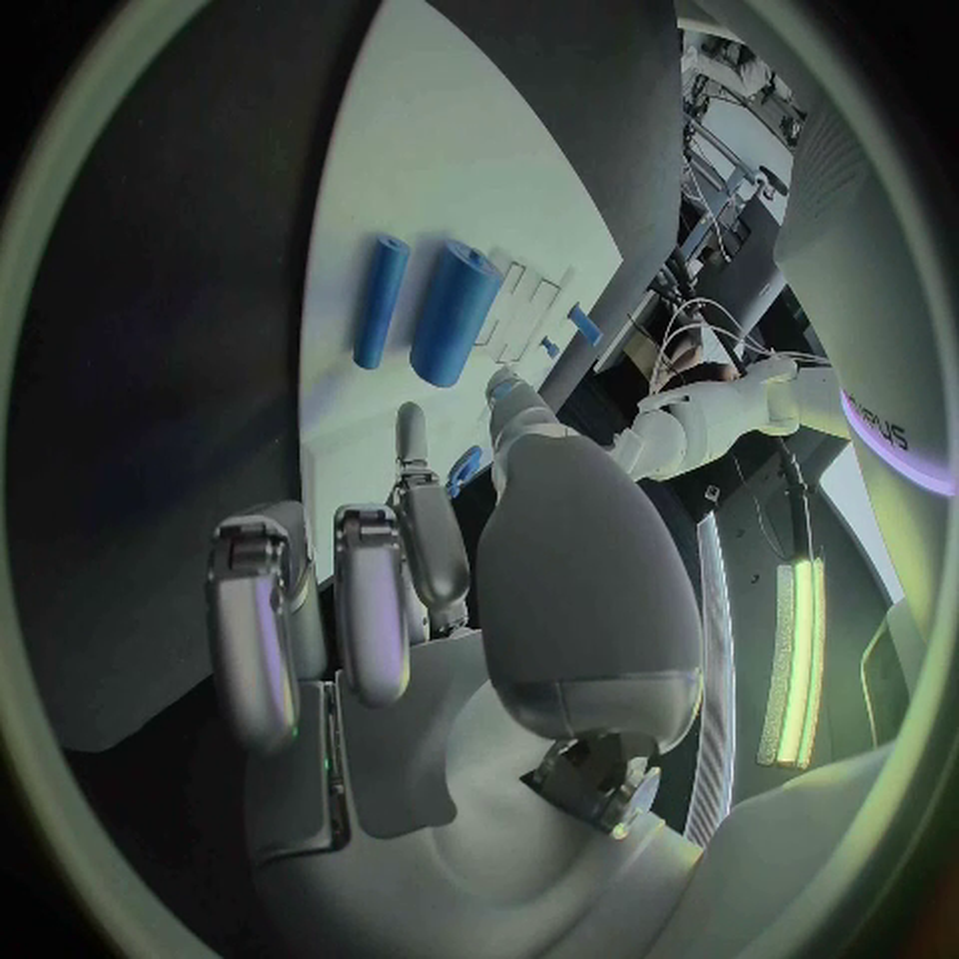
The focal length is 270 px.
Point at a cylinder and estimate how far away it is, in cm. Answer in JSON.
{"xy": [464, 288], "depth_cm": 11.0}
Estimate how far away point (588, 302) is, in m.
0.308
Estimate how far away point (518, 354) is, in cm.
22.5
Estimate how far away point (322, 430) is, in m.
0.142
